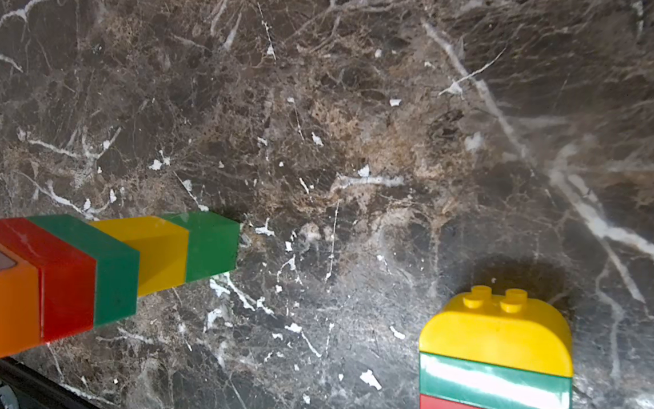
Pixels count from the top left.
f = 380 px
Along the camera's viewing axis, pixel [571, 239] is 157 mm out.
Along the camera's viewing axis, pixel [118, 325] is 361 mm out.
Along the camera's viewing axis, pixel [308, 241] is 240 mm out.
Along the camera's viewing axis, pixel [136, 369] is 352 mm out.
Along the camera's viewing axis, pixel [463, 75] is 181 mm out.
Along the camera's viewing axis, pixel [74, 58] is 364 mm out.
